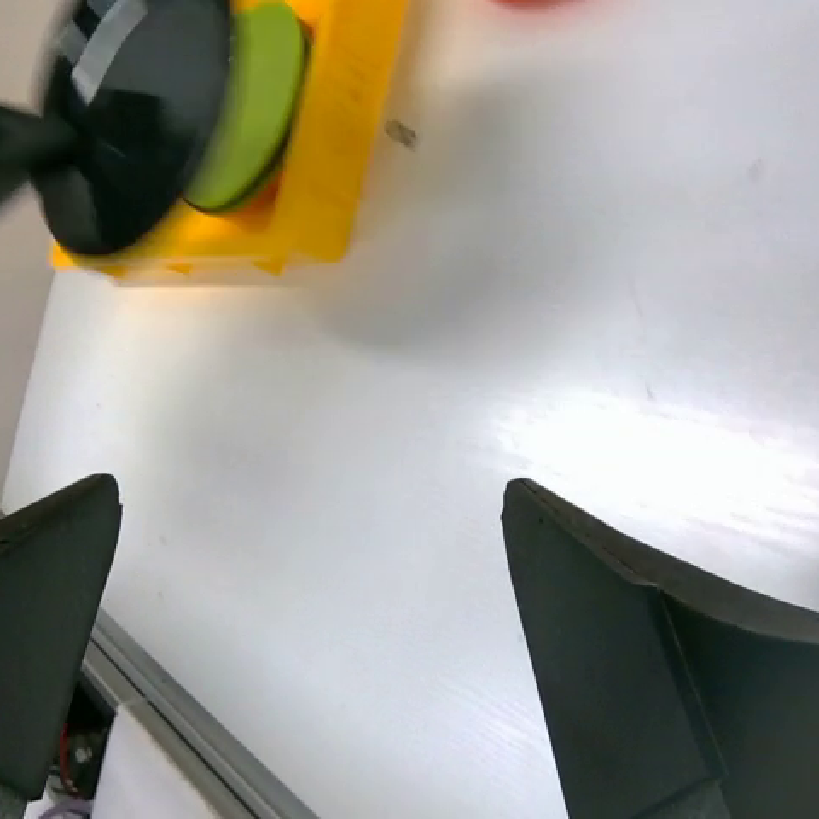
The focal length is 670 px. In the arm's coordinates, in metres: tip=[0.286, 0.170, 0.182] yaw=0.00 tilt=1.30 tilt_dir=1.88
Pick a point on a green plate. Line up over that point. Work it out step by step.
Green plate: pixel (272, 41)
Going straight down, the gripper lands at: (639, 541)
Error right in the image ≈ -0.173 m
Error up in the image ≈ 0.329 m
Image right, in the arm's axes = (cos(yaw), sin(yaw)) = (cos(0.00), sin(0.00)) = (1.000, 0.000)
Image up, in the arm's axes = (-sin(yaw), cos(yaw)) = (0.000, 1.000)
Move = error right × image right + error up × image up = -0.173 × (1.000, 0.000) + 0.329 × (0.000, 1.000) = (-0.173, 0.329) m
Target = tip + move = (0.286, 0.170) + (-0.173, 0.329) = (0.113, 0.499) m
Distance to move = √((-0.173)² + 0.329²) = 0.372 m
Already lined up (within 0.02 m)? 0.372 ≥ 0.02, so no
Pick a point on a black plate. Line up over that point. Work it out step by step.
Black plate: pixel (139, 72)
Going straight down, the gripper lands at: (639, 541)
Error right in the image ≈ -0.141 m
Error up in the image ≈ 0.219 m
Image right, in the arm's axes = (cos(yaw), sin(yaw)) = (cos(0.00), sin(0.00)) = (1.000, 0.000)
Image up, in the arm's axes = (-sin(yaw), cos(yaw)) = (0.000, 1.000)
Move = error right × image right + error up × image up = -0.141 × (1.000, 0.000) + 0.219 × (0.000, 1.000) = (-0.141, 0.219) m
Target = tip + move = (0.286, 0.170) + (-0.141, 0.219) = (0.145, 0.389) m
Distance to move = √((-0.141)² + 0.219²) = 0.260 m
Already lined up (within 0.02 m)? 0.260 ≥ 0.02, so no
